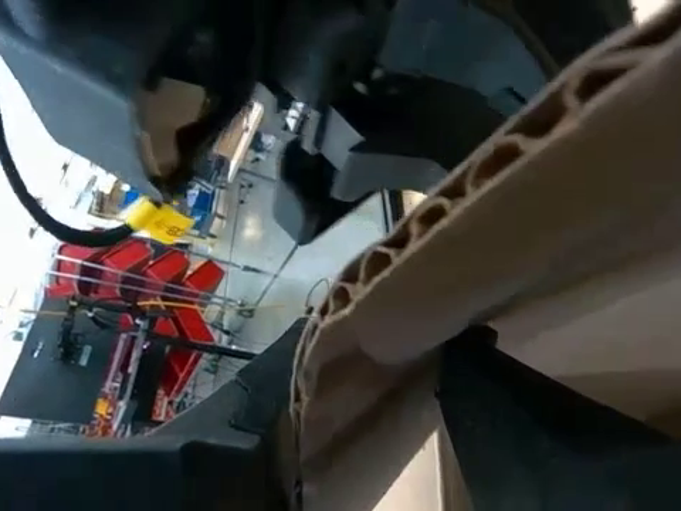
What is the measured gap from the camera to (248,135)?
8.352ft

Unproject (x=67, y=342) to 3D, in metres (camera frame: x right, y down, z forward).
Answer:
(-1.384, 0.442, 2.293)

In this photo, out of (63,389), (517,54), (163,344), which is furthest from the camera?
(163,344)

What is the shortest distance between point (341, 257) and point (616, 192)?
2760 mm

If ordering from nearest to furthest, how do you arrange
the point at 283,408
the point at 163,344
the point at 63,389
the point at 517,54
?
the point at 283,408, the point at 517,54, the point at 63,389, the point at 163,344

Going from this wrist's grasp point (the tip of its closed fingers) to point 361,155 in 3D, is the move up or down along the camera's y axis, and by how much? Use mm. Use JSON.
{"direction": "up", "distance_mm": 47}

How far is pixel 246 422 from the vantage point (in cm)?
6.1

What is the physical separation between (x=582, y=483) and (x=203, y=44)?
10.5 cm

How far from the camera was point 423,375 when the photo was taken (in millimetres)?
96

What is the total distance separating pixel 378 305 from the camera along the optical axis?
70 millimetres

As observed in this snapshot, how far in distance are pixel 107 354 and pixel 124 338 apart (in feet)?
0.367

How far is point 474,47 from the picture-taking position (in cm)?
8.8

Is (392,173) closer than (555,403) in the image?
No

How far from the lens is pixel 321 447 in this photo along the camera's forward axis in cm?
8.1

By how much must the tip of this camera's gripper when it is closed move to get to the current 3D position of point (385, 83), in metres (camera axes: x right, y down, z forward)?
(0.004, -0.069, 0.021)

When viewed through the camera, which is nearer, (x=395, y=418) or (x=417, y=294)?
(x=417, y=294)

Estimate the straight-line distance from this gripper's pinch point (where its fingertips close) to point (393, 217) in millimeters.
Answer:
433

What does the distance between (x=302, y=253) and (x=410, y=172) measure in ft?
10.655

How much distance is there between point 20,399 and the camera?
83.44 inches

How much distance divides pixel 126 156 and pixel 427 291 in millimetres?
72

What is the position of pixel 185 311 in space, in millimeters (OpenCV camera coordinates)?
(-1186, 427, 3485)

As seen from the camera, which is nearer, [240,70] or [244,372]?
[244,372]

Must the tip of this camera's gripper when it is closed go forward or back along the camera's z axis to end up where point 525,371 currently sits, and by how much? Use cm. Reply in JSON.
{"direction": "back", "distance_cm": 3.1}

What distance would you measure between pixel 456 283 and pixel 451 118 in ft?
0.241

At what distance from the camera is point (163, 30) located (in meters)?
0.088

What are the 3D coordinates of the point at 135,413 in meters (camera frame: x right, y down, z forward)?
(-1.050, 0.810, 2.321)

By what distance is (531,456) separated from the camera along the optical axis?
64 millimetres
